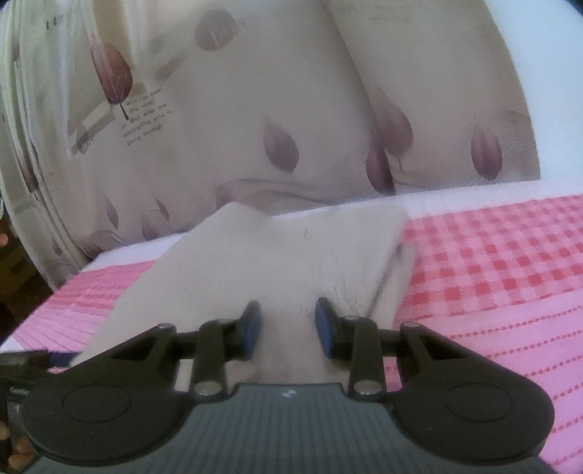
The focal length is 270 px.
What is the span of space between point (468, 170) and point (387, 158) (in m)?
0.12

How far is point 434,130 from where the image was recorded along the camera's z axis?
0.952 feet

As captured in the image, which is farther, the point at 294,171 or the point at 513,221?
the point at 294,171

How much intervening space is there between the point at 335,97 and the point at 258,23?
163mm

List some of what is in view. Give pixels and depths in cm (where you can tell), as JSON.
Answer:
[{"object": "pink bedcover", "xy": [510, 292], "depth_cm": 15.1}, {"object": "cream garment", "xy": [277, 255]}]

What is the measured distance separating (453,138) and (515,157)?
0.12 metres

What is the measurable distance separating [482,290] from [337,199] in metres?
0.27

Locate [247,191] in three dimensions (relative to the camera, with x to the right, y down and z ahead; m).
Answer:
(-0.074, -0.091, 0.452)

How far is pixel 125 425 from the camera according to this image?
3.9 centimetres

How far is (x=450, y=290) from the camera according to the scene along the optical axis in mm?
181

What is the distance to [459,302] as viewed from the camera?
0.17 m

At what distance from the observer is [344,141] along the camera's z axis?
1.185ft

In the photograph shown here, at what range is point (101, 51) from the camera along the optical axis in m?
0.30

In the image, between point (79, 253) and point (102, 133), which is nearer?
point (102, 133)

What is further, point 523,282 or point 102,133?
point 102,133

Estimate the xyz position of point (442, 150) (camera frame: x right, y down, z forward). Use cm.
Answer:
(19.9, -12.4, 30.4)

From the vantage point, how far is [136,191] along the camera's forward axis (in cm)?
51.9

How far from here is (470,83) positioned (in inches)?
9.86
